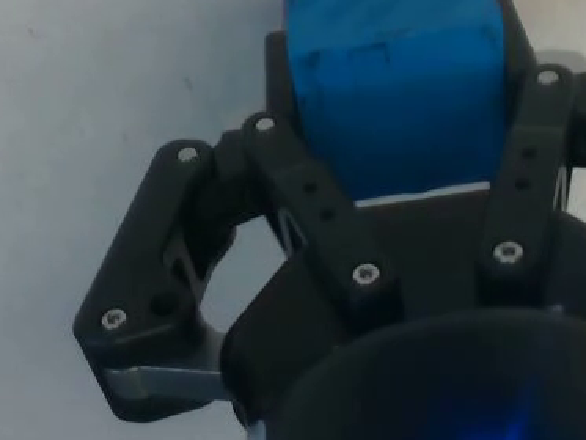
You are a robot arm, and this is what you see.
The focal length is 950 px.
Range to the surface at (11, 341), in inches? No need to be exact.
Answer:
About 18 inches from the camera.
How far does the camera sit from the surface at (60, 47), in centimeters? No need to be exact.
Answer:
About 34 centimeters from the camera.
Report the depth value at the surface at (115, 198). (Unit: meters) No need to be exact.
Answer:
The camera is 0.39 meters from the surface at (115, 198).
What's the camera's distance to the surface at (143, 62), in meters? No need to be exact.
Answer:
That's 0.35 meters.
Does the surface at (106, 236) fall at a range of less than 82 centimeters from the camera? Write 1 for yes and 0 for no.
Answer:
1
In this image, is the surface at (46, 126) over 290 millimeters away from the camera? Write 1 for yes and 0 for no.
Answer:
1
